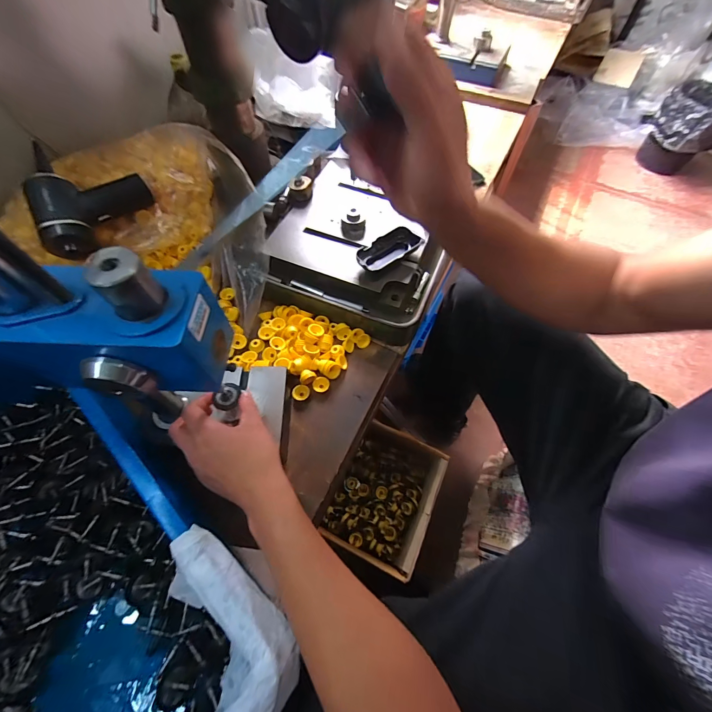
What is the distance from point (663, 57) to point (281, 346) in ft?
7.01

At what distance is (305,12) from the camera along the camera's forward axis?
29.7 cm

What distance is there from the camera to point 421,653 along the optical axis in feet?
0.84

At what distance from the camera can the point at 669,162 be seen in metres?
1.37

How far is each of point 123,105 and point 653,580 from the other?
1050 mm

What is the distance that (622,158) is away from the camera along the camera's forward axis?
4.846 feet

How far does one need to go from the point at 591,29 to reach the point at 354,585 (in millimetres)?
2358

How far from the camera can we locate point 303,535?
274 mm

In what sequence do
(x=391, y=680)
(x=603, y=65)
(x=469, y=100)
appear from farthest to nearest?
(x=603, y=65) > (x=469, y=100) > (x=391, y=680)

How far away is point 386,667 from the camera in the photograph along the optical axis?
22.2 cm

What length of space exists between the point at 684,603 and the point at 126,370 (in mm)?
392

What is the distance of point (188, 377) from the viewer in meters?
0.26

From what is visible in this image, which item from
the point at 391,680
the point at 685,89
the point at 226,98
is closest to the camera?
the point at 391,680

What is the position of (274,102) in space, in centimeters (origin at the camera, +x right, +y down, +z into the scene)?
(-16.6, -51.4, 64.8)

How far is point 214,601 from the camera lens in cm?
26.0

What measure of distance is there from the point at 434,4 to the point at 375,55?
152.1cm

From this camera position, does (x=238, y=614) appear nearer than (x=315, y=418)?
Yes

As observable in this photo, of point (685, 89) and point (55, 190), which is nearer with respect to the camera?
point (55, 190)

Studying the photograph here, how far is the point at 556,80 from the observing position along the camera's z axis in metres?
1.47

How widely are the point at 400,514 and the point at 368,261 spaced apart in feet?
1.65

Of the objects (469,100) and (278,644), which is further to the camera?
(469,100)

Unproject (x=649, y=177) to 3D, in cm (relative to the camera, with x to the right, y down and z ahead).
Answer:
(129.3, -78.6, 140.7)

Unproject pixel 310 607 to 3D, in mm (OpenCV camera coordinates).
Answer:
(-35, 190, 242)
